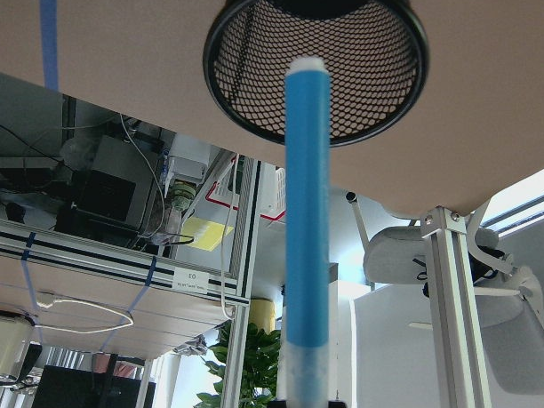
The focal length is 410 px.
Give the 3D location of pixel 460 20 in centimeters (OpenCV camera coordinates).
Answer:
(11.5, -11.2, 24.9)

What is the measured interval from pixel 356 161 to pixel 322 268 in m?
0.28

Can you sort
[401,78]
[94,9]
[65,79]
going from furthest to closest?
[65,79] → [94,9] → [401,78]

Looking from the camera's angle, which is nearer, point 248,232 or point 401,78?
point 401,78

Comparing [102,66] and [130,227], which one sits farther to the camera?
[130,227]

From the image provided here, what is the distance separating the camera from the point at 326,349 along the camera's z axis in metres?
0.12

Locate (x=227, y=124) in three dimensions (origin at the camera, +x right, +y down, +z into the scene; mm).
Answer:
(-39, -68, 354)

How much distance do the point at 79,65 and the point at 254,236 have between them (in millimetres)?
807

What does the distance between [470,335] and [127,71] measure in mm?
382

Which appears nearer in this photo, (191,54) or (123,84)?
(191,54)

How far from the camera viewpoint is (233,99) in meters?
0.20

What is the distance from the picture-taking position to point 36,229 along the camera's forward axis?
855 mm

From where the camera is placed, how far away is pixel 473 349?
38.5 centimetres

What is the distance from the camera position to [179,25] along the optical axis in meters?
0.27

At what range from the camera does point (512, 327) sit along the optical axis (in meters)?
1.52

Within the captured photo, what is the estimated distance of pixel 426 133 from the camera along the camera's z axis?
1.119ft

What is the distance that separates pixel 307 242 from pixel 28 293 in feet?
3.77

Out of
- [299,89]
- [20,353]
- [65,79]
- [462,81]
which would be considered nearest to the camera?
[299,89]

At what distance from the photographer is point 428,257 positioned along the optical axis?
439mm

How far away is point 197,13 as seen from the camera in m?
0.26

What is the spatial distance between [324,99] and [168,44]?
0.674ft

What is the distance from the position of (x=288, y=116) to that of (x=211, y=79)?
7.2cm

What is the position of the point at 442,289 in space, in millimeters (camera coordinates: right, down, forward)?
(168, 84, 407)
